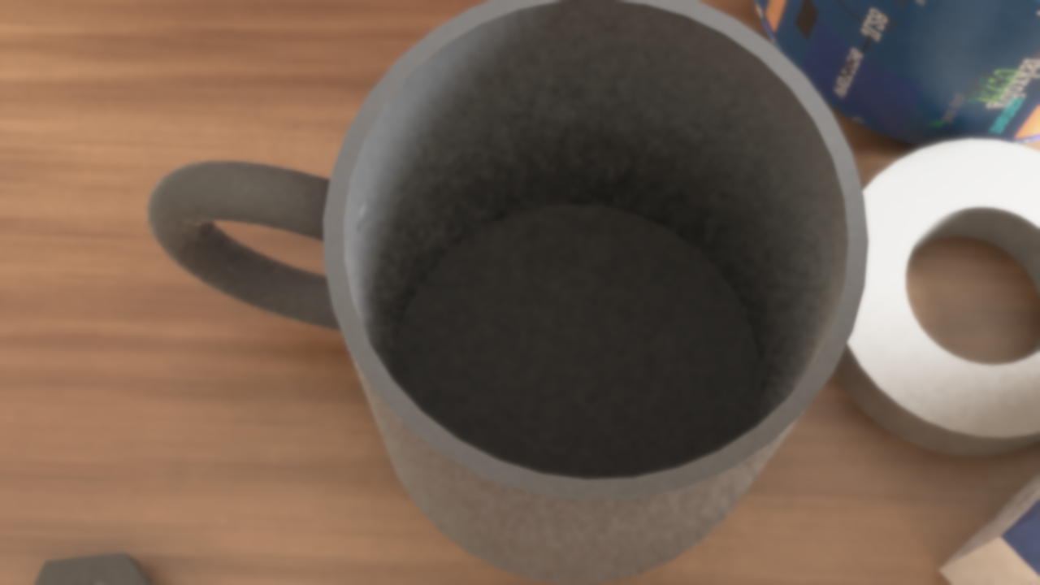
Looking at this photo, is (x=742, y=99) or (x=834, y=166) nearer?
(x=834, y=166)

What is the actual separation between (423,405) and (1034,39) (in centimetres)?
13.4

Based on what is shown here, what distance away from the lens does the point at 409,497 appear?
348 mm

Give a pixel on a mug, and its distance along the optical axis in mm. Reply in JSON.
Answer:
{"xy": [565, 270], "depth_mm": 357}

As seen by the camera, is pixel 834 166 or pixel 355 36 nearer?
pixel 834 166

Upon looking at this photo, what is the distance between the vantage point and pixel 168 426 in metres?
0.352

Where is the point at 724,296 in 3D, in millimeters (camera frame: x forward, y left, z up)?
(355, -41, -1)

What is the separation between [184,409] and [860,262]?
0.505 feet

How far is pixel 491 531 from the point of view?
299mm

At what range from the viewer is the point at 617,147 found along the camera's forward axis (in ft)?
1.074

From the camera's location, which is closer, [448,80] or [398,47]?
[448,80]

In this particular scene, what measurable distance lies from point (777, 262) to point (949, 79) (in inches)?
2.02

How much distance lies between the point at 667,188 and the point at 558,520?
92mm

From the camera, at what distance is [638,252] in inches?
14.09

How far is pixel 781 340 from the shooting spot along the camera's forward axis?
0.323 meters

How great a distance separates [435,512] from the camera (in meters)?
0.322

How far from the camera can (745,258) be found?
33.5 cm

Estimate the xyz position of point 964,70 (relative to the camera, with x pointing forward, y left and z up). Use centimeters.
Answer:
(32.5, -8.2, 4.1)
